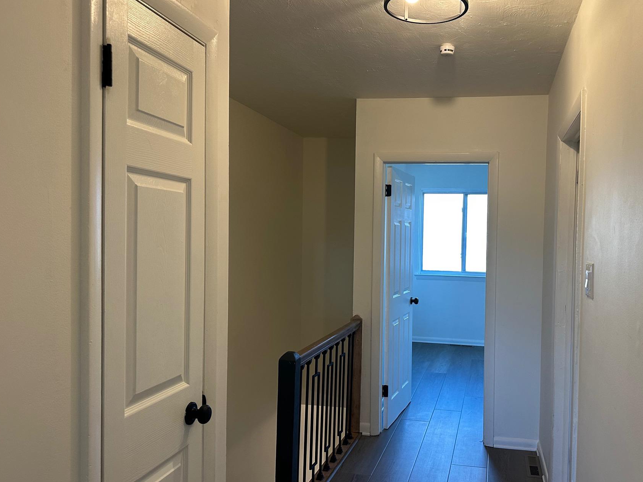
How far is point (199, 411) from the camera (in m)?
1.603
